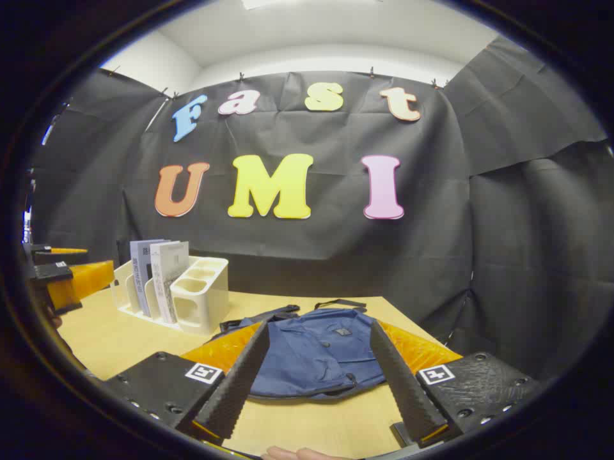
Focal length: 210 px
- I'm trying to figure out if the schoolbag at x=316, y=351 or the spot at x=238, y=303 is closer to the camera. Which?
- The schoolbag at x=316, y=351.
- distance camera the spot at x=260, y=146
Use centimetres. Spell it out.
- Eighty-six centimetres.
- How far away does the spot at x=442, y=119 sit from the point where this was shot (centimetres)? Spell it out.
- Seventy-four centimetres.
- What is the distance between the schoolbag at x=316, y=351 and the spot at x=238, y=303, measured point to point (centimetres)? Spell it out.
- Forty-five centimetres.
